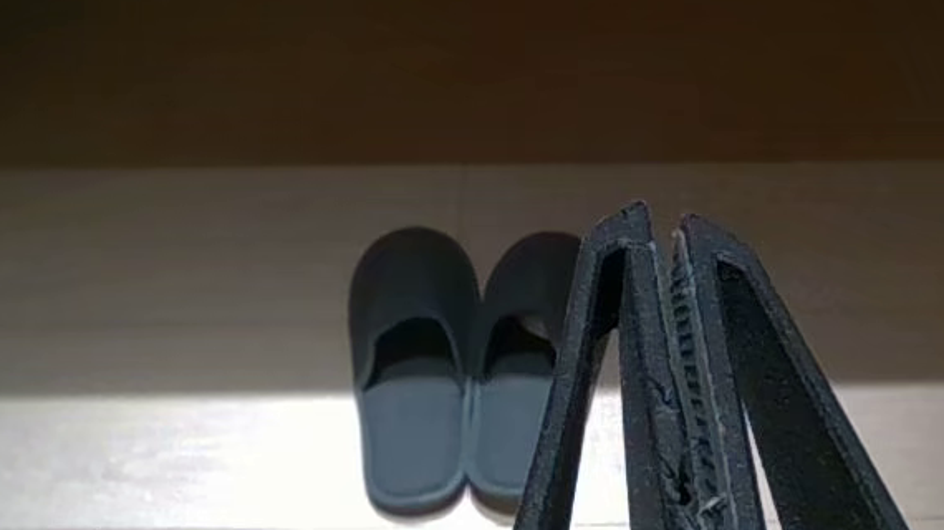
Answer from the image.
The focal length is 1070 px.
the slipper @ (413, 285) width: 84 millimetres
